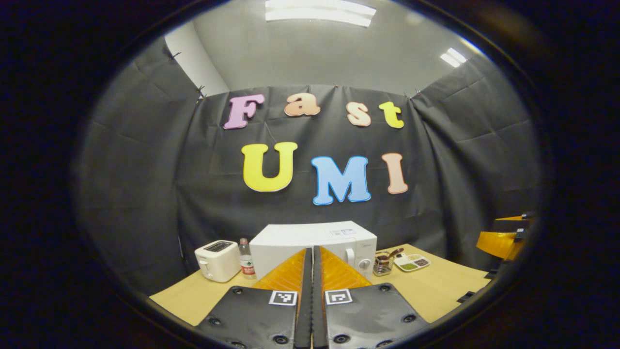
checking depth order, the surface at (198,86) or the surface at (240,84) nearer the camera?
the surface at (198,86)
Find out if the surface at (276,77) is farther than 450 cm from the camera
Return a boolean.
false
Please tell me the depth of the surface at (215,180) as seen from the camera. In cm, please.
83.6 cm
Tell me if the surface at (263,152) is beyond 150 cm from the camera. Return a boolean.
false
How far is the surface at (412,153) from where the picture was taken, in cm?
103.3 cm
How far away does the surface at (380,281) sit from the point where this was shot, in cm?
47.5 cm
